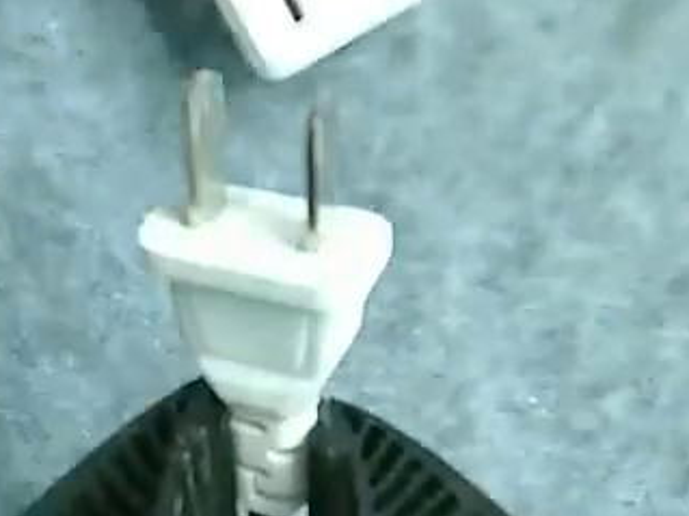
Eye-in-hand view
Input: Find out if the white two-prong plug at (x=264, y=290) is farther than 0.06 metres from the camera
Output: Yep
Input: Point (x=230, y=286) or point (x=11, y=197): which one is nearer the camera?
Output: Point (x=230, y=286)
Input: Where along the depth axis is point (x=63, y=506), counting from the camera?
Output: 0.102 metres
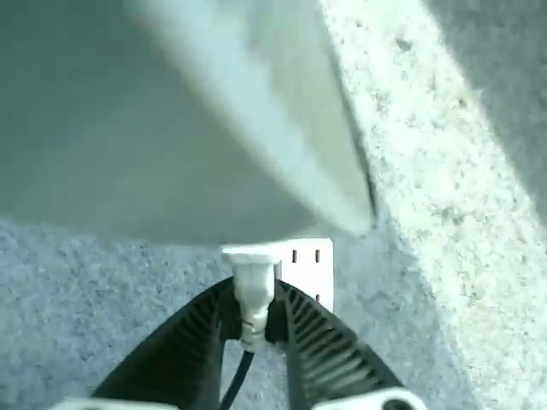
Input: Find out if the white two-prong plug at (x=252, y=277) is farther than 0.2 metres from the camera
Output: Nope
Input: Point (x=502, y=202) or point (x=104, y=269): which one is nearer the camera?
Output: Point (x=104, y=269)
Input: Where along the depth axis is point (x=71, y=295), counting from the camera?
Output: 0.192 metres
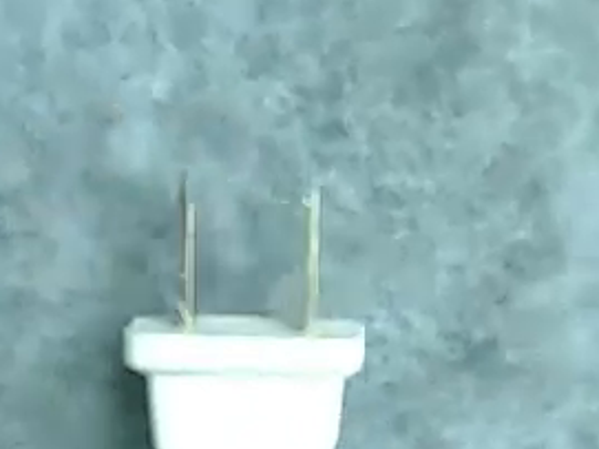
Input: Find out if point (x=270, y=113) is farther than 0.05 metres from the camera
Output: Yep
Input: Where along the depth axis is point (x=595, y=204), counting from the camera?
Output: 0.108 metres
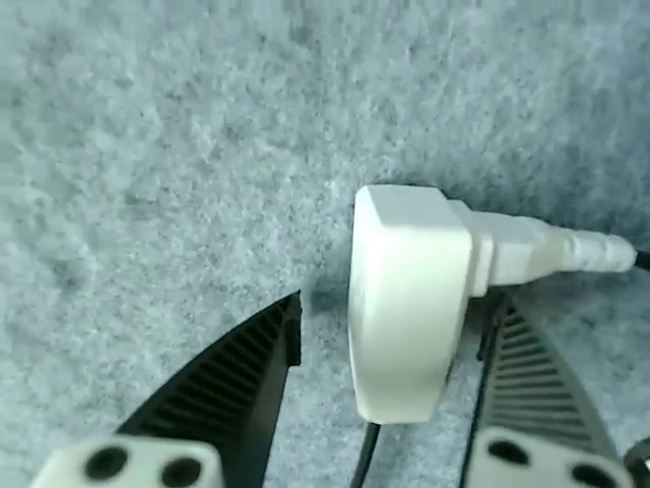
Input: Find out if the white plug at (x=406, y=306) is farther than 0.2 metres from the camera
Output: Nope
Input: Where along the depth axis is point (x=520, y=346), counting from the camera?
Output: 0.099 metres
